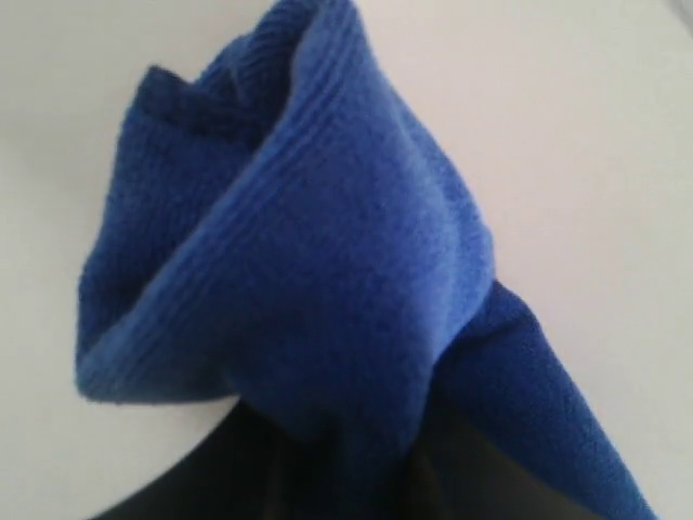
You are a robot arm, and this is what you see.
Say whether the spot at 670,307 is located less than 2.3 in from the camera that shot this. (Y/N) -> N
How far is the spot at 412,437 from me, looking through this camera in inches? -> 2.8 in
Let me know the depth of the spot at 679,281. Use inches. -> 5.2 in
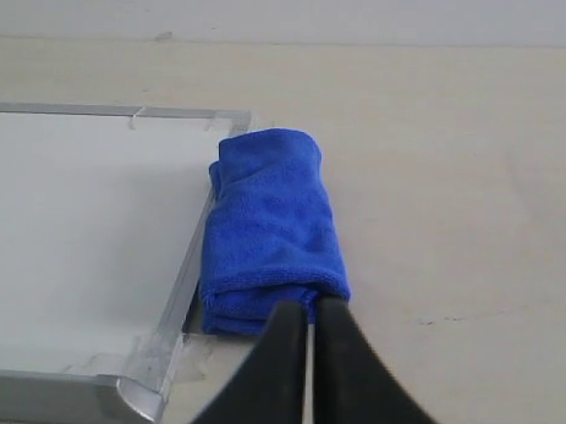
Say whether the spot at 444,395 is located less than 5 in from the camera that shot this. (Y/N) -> N
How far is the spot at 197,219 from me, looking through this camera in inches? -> 16.6 in
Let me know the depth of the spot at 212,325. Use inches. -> 13.3 in
